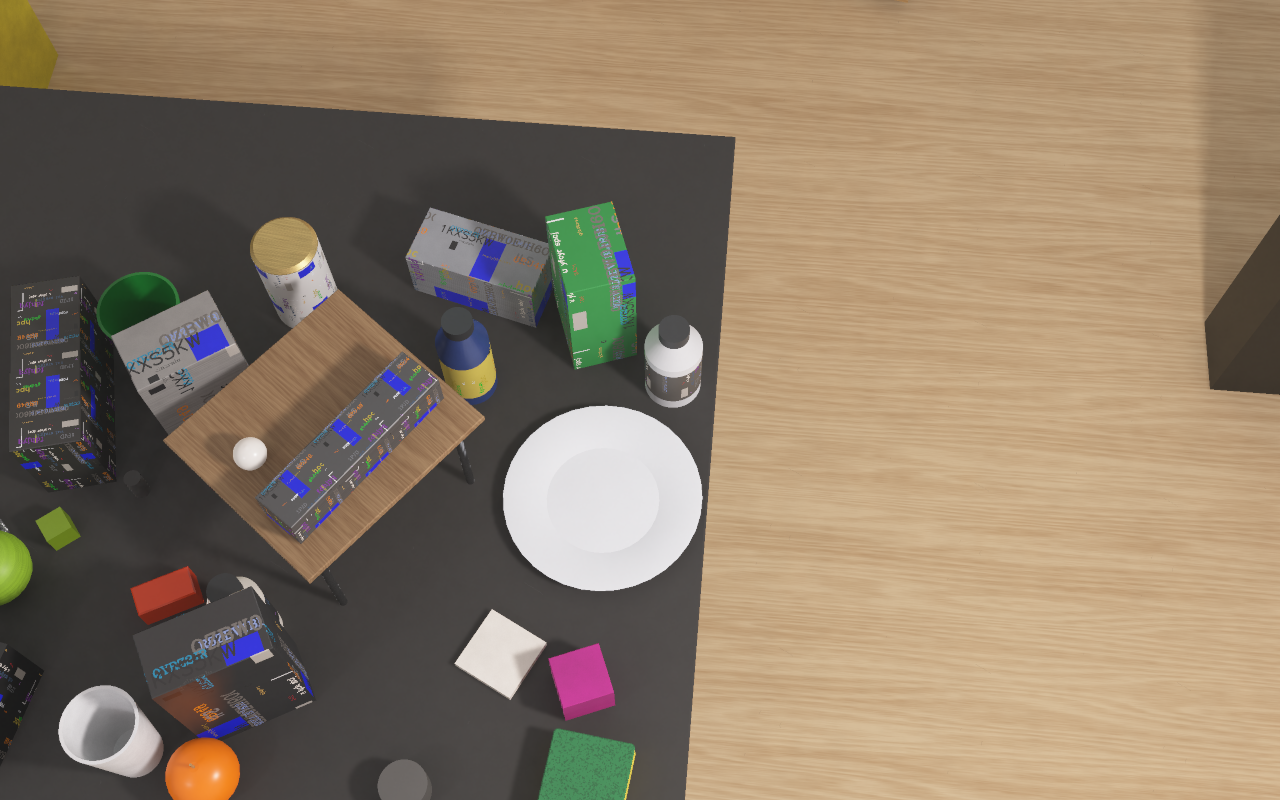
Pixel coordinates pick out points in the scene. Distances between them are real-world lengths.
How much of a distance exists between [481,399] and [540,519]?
144 mm

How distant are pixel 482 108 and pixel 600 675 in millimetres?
1407

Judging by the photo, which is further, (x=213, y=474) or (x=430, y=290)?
(x=430, y=290)

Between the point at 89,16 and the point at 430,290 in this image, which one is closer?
the point at 430,290

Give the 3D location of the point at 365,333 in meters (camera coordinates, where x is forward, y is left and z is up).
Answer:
(1.366, 0.254, 0.061)

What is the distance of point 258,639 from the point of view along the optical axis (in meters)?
1.21

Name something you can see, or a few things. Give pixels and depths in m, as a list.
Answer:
- box [350, 447]: 1.273 m
- bottle [673, 362]: 1.414 m

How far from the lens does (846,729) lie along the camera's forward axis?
2.04 metres

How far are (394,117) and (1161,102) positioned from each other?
1.44 meters

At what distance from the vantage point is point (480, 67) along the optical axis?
253.6 cm

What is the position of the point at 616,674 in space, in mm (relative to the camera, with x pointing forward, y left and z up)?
(1373, 22, -255)

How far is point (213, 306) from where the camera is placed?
1.35 m

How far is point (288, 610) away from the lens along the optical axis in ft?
4.60

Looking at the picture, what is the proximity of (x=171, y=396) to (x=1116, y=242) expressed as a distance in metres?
1.59

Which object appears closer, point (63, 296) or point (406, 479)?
point (406, 479)

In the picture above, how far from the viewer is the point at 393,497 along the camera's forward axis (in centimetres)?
129.5

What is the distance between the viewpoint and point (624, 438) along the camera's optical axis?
57.78 inches

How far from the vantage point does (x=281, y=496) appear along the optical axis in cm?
125.4
